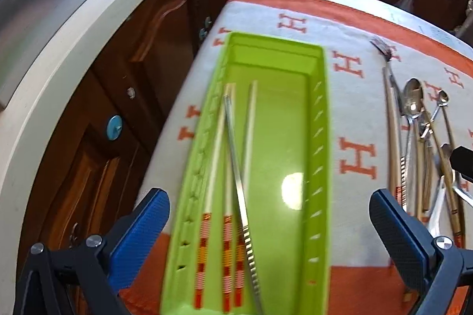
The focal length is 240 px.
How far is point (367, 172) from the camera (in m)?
0.25
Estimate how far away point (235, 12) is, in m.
0.37
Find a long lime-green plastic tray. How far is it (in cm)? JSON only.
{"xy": [318, 170], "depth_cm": 21.5}
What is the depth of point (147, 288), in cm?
15.9
